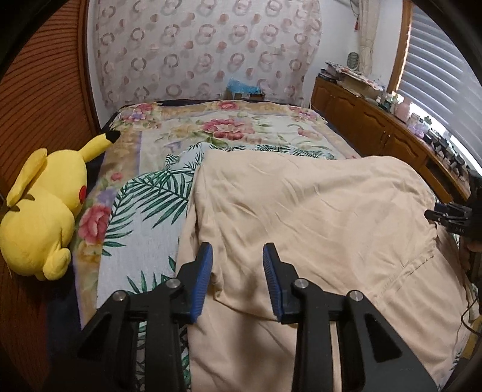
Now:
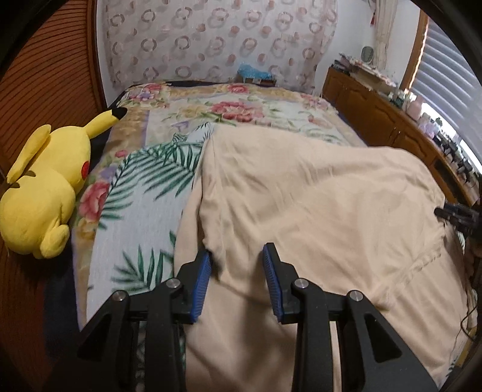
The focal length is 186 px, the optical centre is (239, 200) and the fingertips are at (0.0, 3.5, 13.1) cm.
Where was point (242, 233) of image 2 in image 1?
[233, 256]
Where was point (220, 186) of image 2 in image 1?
[212, 212]
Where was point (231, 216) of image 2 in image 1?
[223, 241]
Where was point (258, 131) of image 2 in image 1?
[247, 156]
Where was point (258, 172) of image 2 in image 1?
[247, 197]
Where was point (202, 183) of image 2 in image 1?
[196, 210]
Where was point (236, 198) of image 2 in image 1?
[227, 223]
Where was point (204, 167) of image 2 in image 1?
[196, 195]
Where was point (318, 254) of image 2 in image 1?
[306, 270]
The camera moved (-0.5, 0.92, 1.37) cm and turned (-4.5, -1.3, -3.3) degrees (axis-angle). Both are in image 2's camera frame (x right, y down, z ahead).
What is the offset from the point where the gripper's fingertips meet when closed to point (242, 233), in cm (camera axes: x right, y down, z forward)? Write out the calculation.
Same point in image 1: (233, 256)
Lens distortion: small
With the camera's turn undone = (233, 256) rotated by (4.5, 1.3, 3.3) degrees = (235, 240)
Disparity in x = 235 - 242 = -7 px, too small to triangulate
Depth by eye ~ 13.6 cm
Right of the camera = (x - centre x) * depth / focal length = (242 - 239) * 13.6 / 186 = 0.2 cm
Down from the camera = (y - centre y) * depth / focal length = (233 - 200) * 13.6 / 186 = 2.4 cm
Offset = (right, down, depth) - fingertips = (0.2, 2.4, 13.6) - (0.0, 3.5, 13.1) = (0.2, -1.1, 0.5) cm
Between the fingers? maybe
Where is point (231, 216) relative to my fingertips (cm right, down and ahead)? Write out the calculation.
Same point in image 1: (223, 241)
Lens distortion: small
With the camera's turn undone = (223, 241) rotated by (4.5, 1.3, 3.3) degrees = (226, 225)
Disparity in y = 225 - 216 = 9 px, too small to triangulate
Depth by eye ~ 14.3 cm
Right of the camera = (x - centre x) * depth / focal length = (231 - 239) * 14.3 / 186 = -0.6 cm
Down from the camera = (y - centre y) * depth / focal length = (216 - 200) * 14.3 / 186 = 1.2 cm
Offset = (right, down, depth) - fingertips = (-0.6, 1.2, 14.3) - (0.0, 3.5, 13.1) = (-0.6, -2.3, 1.2) cm
Between the fingers? no
